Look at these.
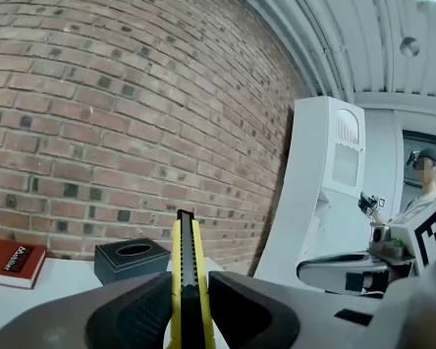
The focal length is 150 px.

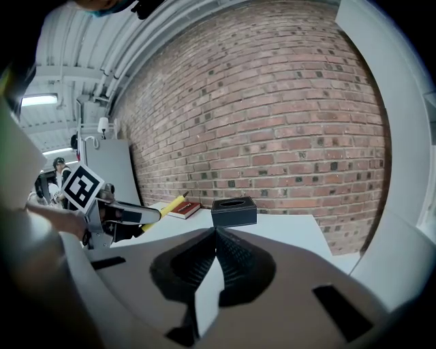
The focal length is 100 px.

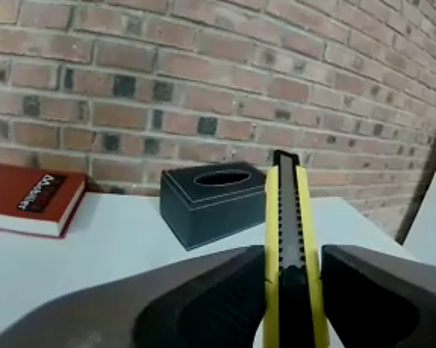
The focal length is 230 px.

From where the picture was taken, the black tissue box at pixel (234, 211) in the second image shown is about forty-two centimetres away.
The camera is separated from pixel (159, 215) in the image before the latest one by nineteen centimetres.
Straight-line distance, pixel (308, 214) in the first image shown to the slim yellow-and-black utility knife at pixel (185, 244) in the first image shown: ninety-five centimetres.
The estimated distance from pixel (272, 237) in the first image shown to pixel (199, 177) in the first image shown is seventy centimetres.
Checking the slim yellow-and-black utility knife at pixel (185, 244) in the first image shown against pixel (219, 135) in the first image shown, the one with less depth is the slim yellow-and-black utility knife at pixel (185, 244) in the first image shown.
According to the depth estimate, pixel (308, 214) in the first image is eighty-five centimetres from the camera.
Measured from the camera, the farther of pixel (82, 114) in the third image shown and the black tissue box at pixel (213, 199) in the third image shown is pixel (82, 114) in the third image shown.
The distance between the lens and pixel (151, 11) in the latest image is thirty-seven centimetres.
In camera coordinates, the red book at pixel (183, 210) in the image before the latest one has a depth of sixty-one centimetres.
